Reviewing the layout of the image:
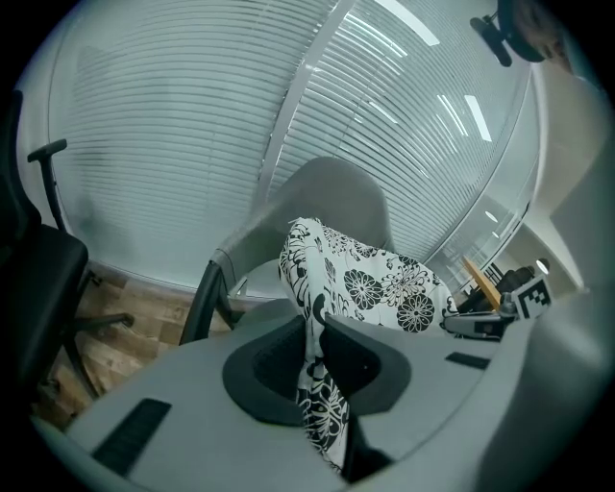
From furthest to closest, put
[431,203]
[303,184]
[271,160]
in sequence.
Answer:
[431,203]
[271,160]
[303,184]

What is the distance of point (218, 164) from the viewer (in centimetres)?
37.5

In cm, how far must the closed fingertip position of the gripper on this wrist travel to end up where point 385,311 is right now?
18.1

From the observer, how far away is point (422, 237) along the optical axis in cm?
72.9

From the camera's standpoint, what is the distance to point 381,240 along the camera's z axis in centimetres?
38.1

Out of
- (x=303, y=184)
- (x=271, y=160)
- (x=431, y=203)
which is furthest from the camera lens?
(x=431, y=203)

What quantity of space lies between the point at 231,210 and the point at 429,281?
0.601 m

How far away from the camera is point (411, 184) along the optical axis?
49.7 cm

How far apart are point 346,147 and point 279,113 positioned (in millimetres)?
224

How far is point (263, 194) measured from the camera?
462mm

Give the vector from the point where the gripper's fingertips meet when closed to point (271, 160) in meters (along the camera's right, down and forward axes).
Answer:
(-0.118, -0.305, 0.291)

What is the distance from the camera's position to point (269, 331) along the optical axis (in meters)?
0.075

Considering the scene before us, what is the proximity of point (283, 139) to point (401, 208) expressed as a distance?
550 millimetres

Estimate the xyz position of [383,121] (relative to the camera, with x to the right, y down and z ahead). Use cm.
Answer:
(23.6, -37.6, 33.8)

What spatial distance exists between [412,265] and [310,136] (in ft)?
1.405

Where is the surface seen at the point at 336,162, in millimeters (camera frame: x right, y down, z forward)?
(66, -182, 300)

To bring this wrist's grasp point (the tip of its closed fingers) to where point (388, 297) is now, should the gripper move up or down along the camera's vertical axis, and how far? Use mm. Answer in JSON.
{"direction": "down", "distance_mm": 45}

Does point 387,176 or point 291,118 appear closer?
point 291,118

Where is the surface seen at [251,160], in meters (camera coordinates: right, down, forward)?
(-0.171, -0.250, 0.390)

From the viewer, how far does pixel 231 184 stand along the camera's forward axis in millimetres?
422

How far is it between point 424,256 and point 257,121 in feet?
3.819

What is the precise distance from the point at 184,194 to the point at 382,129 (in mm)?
695

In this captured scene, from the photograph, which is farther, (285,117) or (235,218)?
(235,218)

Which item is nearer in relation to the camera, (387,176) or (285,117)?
(285,117)

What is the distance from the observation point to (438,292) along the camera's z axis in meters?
0.215

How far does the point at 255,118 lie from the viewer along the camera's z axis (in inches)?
12.22

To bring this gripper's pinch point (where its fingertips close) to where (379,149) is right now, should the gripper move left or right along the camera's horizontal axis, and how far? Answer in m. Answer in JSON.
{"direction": "right", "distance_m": 0.230}
